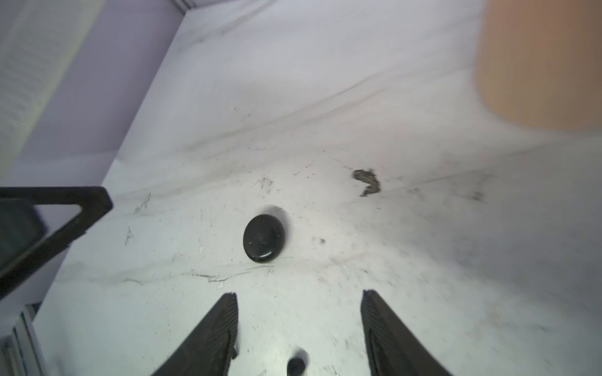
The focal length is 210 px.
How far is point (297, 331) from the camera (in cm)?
20.3
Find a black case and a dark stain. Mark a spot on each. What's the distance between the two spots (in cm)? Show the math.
Black case: pixel (264, 237), depth: about 22.5 cm
Dark stain: pixel (367, 180), depth: about 21.5 cm
Offset in the image plane: about 12.1 cm
Depth offset = 22.5 - 21.5 = 1.0 cm
Distance = sqrt(offset in the image plane^2 + depth offset^2) = sqrt(12.1^2 + 1.0^2) = 12.1 cm
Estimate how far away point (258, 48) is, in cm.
35.5
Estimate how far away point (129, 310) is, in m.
0.306
